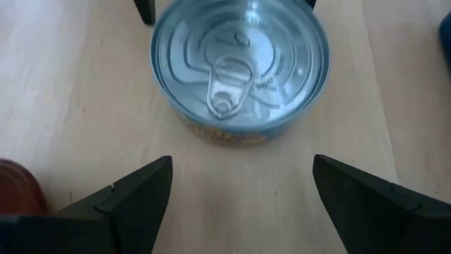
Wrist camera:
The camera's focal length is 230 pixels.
How far off is the silver-lidded can from whoever took this picture (m)? A rough figure will do. Tell me briefly.
0.11 m from the camera.
If the jaws kept going straight ahead, would they pass within 0.021 m of the silver-lidded can? Write 1 for yes and 0 for no.
0
